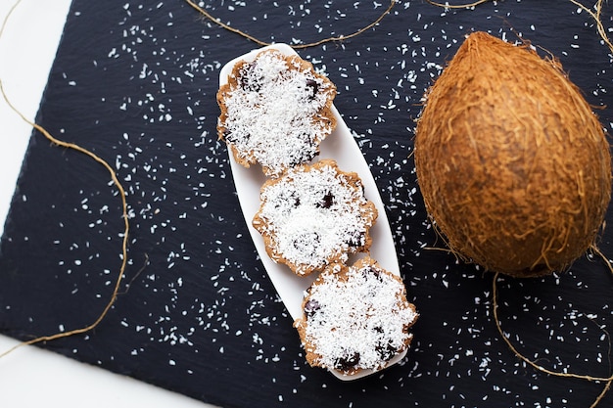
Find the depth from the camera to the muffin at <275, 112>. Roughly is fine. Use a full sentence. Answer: Looking through the camera, the muffin at <275, 112> is about 63 centimeters away.
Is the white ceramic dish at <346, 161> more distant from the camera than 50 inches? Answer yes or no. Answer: No
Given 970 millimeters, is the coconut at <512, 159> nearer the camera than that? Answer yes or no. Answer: Yes
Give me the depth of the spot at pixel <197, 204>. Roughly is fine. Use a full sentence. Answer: The spot at pixel <197, 204> is at a depth of 67 centimeters.
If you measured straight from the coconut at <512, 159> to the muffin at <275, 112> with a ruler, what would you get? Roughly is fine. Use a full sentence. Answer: The distance separating the coconut at <512, 159> and the muffin at <275, 112> is roughly 15 centimeters.
